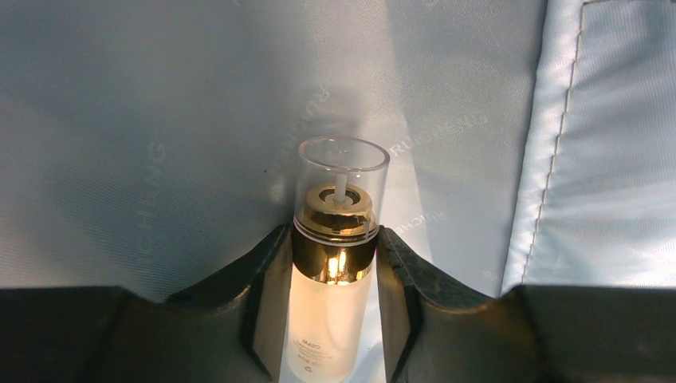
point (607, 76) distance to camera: 0.094 m
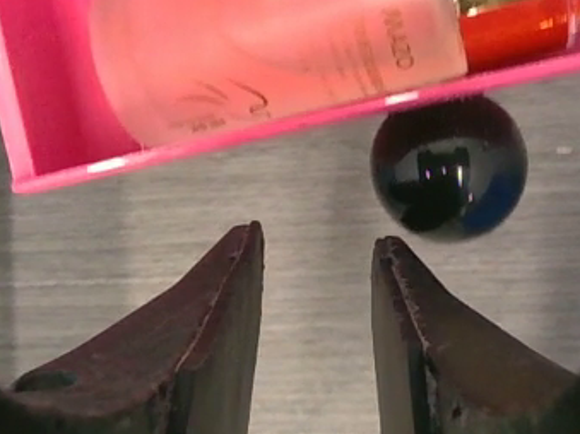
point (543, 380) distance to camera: 0.075 m
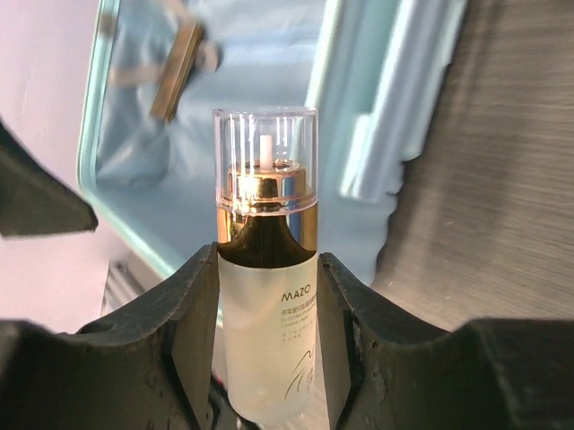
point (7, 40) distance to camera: 0.529 m
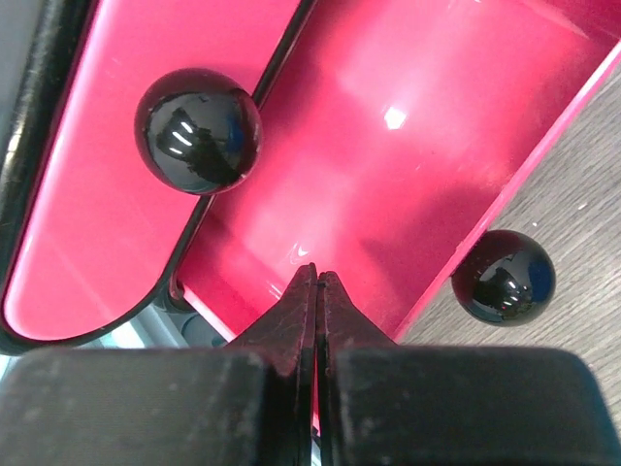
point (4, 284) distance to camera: 0.113 m
